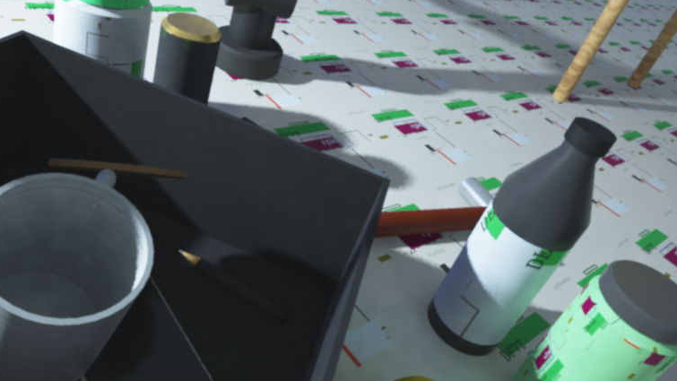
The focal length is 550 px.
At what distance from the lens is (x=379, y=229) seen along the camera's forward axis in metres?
0.53

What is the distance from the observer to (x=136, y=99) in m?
0.41

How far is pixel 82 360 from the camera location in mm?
289

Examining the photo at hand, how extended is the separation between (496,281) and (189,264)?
23.8 cm

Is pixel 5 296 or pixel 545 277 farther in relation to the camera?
pixel 545 277

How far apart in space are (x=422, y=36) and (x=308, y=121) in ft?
1.74

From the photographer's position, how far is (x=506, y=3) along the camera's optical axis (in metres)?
1.64

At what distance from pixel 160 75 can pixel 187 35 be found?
0.165 ft

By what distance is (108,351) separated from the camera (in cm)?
34.7

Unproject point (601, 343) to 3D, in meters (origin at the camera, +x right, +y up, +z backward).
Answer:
(0.171, -0.100, -0.366)

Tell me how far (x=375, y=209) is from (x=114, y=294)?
17.1 cm

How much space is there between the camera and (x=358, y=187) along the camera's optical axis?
41.1 cm

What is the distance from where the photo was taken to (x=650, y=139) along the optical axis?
1053 mm

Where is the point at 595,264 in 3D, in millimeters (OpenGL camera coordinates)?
(293, -84, -638)

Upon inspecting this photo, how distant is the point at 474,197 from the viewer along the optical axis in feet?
2.08

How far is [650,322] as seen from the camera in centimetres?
34.5

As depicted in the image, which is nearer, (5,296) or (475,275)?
(5,296)

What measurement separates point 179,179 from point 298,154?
0.11 metres

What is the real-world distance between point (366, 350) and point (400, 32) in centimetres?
80.5

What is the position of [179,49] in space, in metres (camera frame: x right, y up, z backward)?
(-0.136, 0.121, -0.469)
